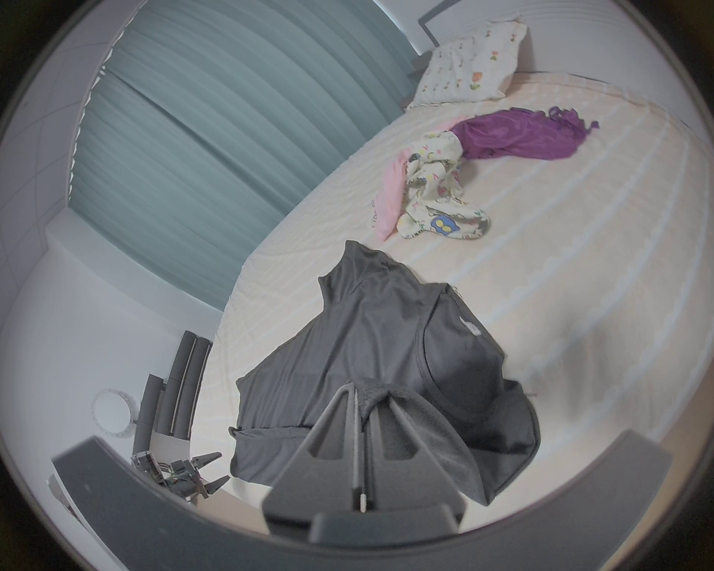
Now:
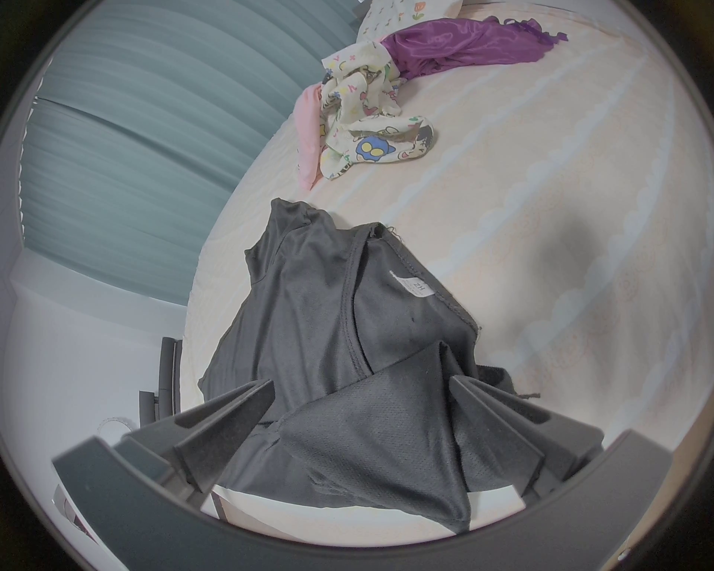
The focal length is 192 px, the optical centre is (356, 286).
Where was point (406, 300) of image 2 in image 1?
[462, 336]
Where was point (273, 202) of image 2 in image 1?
[349, 243]
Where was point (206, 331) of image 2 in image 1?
[255, 336]
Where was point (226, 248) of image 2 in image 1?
[283, 267]
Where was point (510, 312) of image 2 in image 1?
[523, 348]
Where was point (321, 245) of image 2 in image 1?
[405, 291]
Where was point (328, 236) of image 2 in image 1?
[411, 286]
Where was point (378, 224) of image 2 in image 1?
[447, 284]
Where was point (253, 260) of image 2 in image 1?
[327, 286]
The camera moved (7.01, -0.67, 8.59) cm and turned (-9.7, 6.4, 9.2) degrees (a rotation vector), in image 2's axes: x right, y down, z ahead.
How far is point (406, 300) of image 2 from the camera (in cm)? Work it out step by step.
Match in image 1: (462, 336)
Lens distortion: too large to triangulate
Estimated depth ≈ 14.0 cm
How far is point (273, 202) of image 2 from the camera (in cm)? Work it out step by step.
Match in image 1: (349, 243)
Lens distortion: too large to triangulate
Estimated depth ≈ 32.2 cm
